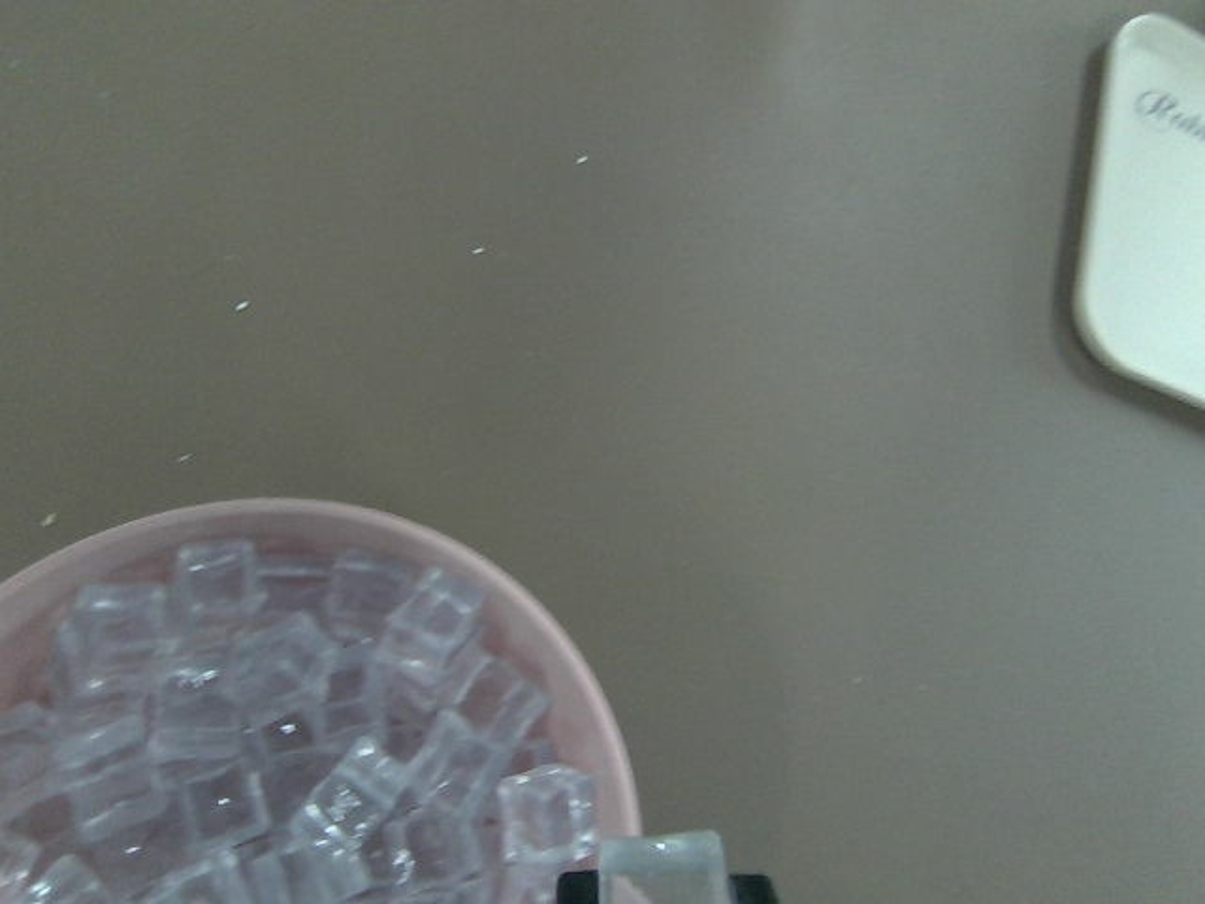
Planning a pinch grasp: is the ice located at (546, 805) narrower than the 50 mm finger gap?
yes
